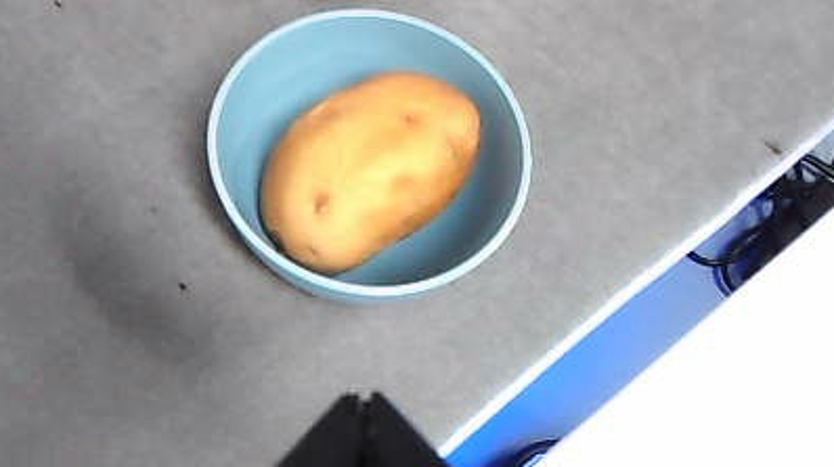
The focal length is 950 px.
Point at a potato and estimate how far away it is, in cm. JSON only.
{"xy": [371, 160], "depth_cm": 35.4}
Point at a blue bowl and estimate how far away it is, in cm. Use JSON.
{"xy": [325, 53], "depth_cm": 38.8}
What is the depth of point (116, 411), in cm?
35.6
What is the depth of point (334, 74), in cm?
39.6
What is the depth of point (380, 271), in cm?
38.1
